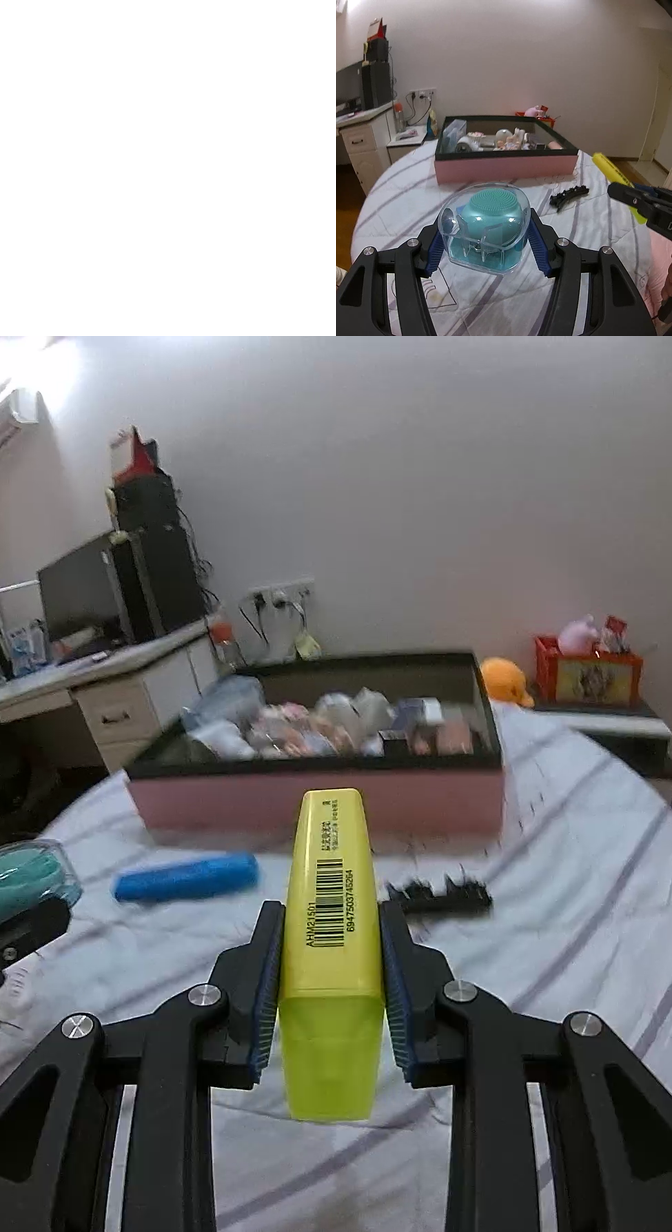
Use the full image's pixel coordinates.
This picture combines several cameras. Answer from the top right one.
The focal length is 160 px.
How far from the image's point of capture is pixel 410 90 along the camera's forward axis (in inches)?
43.06

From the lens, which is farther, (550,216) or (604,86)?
(604,86)

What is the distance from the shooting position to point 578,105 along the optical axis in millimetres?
1548

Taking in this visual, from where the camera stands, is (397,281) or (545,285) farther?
(545,285)

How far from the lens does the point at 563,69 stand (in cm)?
130.5

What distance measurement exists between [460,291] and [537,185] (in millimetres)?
215

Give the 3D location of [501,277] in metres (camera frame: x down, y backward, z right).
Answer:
(0.114, -0.138, 0.000)

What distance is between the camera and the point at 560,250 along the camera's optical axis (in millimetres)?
69

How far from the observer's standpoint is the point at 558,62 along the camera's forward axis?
1.254 m

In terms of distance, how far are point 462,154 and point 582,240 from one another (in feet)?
0.730

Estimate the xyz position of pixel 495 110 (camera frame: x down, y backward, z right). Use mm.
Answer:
(-528, -1397, -67)

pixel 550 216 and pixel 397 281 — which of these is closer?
pixel 397 281

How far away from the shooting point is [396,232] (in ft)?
0.517

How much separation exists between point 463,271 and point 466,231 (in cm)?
9.7

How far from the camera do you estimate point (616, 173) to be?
0.146 metres

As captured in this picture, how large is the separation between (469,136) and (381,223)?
278 millimetres

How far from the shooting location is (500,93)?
51.97 inches
